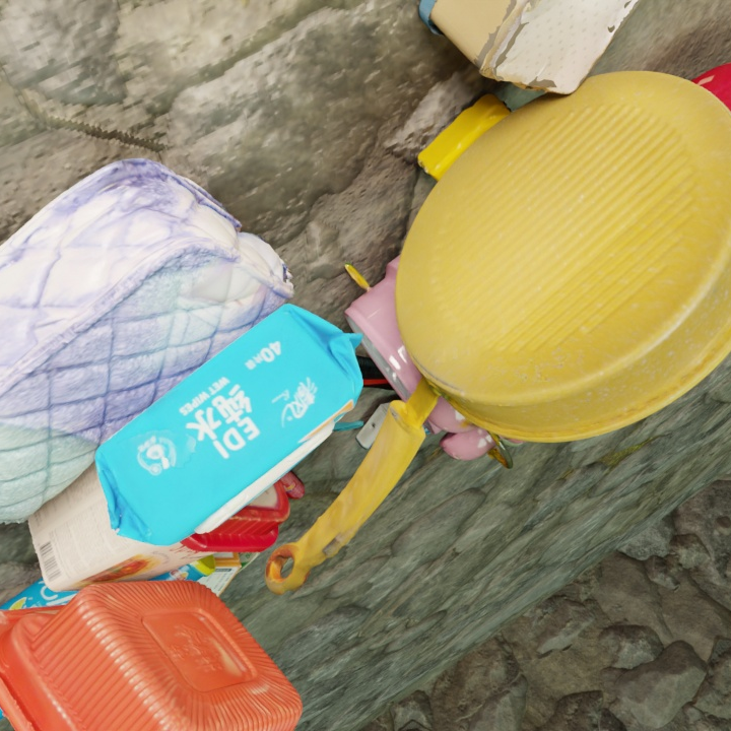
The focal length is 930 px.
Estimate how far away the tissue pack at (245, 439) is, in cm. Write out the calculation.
Endpoints: (110, 527), (355, 333)
Physical size ≈ 15.2 cm
Apparent size = √((355 - 110)² + (527 - 333)²) = 313 px
Depth = focal length · physical size / apparent size = 930 · 15.2 / 313 = 45.2 cm
